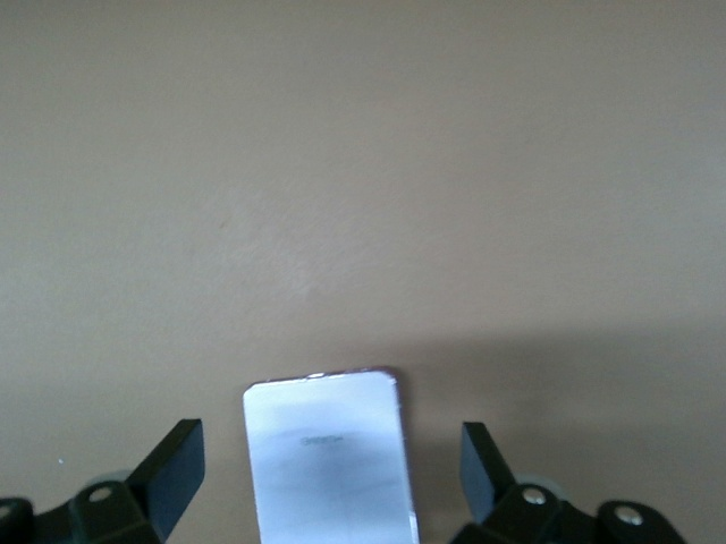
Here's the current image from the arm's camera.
(1) Along the hand's own axes, what displacement gets it to the phone? Tell me briefly.
Solution: 0.6 cm to the left, 3.5 cm down and 4.0 cm forward in the hand's frame.
